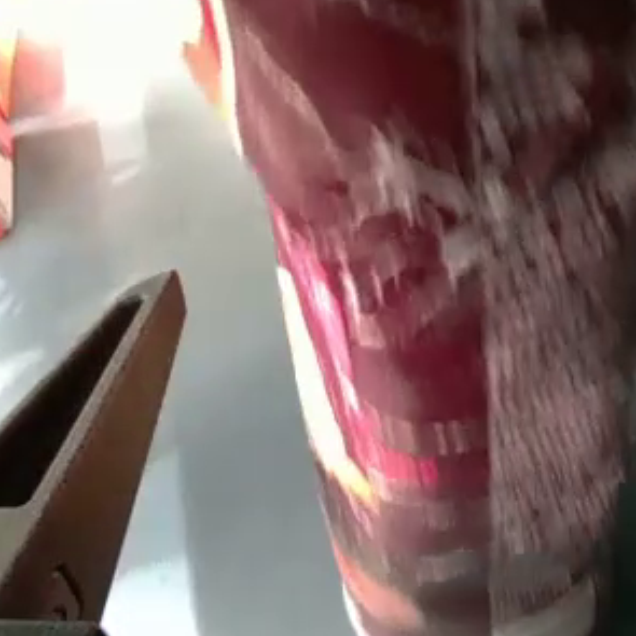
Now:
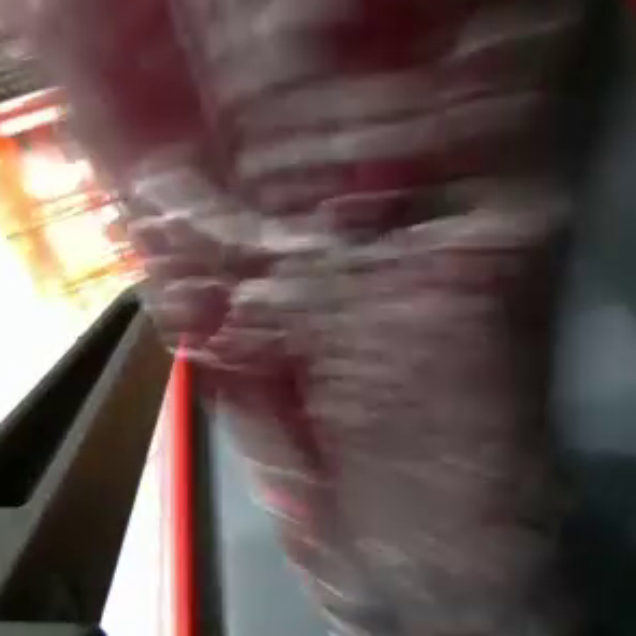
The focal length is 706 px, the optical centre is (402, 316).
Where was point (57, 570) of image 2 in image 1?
on the gripper
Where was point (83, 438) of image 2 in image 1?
on the gripper
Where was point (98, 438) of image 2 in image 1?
on the gripper
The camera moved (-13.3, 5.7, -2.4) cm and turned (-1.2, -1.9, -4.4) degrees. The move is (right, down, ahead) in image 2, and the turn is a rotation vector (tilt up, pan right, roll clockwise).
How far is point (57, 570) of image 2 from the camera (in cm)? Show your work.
Match in image 1: it moves with the camera, so can't triangulate
Depth by eye: about 7.8 cm
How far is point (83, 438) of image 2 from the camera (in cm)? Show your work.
Match in image 1: it moves with the camera, so can't triangulate
Depth by eye: about 8.4 cm
